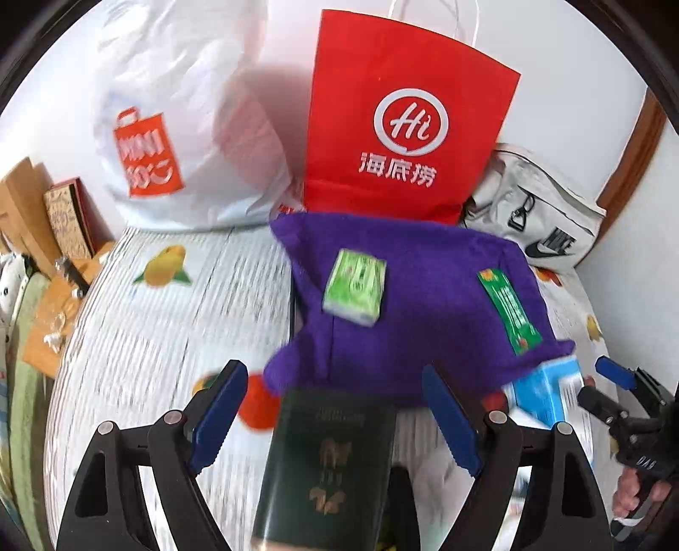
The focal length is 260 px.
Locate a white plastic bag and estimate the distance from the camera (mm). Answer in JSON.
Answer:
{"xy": [178, 126], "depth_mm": 159}

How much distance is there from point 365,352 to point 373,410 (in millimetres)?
87

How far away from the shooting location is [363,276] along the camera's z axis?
0.252 meters

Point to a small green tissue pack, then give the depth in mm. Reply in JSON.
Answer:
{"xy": [355, 287], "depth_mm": 245}

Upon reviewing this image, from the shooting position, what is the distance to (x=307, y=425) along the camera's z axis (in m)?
0.146

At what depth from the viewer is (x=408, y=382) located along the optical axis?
0.758ft

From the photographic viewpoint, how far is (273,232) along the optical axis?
0.265 m

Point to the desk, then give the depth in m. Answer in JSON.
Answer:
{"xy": [169, 321], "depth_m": 0.227}

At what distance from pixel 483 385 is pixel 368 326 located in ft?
0.468

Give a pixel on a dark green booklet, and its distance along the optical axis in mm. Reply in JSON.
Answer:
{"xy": [326, 466], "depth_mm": 132}

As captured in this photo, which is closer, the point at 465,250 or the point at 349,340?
the point at 349,340

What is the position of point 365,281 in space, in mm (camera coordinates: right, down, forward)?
(29, -13, 248)

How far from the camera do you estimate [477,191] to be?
0.330 metres

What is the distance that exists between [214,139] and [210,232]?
0.469 ft

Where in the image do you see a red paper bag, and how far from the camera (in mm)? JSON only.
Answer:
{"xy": [403, 123], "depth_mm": 236}

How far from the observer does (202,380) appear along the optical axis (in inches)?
8.02

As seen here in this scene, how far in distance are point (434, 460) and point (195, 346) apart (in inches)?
9.80

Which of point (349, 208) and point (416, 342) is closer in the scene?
point (416, 342)

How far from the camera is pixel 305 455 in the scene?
135 millimetres

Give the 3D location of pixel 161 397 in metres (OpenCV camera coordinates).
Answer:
(-0.158, 0.094, 0.186)

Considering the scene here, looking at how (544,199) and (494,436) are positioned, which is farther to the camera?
(544,199)

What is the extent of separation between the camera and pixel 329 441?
141 mm
